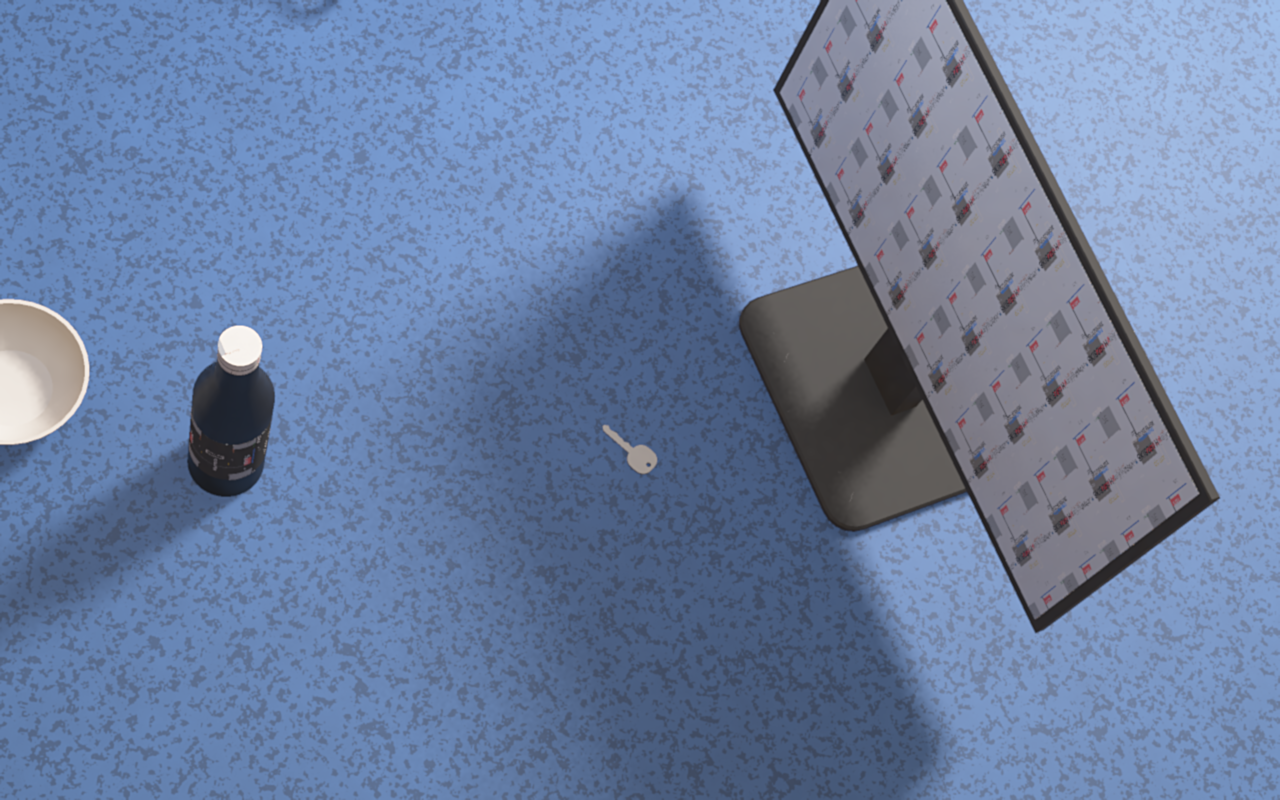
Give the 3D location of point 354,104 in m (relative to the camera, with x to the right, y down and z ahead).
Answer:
(-0.243, -0.252, 1.905)

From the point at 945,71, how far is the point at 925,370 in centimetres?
27.4

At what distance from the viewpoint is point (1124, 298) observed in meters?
1.995

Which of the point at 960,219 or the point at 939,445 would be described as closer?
the point at 960,219

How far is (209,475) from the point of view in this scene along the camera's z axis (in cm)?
171.3

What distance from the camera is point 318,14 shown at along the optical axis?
6.332 feet

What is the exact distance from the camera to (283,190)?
186.0 cm

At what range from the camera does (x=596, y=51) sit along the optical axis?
1.975 metres

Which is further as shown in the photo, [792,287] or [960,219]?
[792,287]

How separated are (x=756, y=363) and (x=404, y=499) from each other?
324mm

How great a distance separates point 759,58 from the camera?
2.009m

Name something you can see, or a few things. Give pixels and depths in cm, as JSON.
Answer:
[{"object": "monitor", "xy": [962, 317], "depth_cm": 170.1}]

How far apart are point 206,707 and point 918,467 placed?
24.35 inches

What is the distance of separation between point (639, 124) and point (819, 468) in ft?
1.142

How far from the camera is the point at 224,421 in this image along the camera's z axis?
1.616 metres

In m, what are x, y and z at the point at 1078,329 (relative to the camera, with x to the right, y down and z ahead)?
(0.305, -0.049, 1.553)

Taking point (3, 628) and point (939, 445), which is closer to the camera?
point (3, 628)

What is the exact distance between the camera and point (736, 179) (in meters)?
1.957
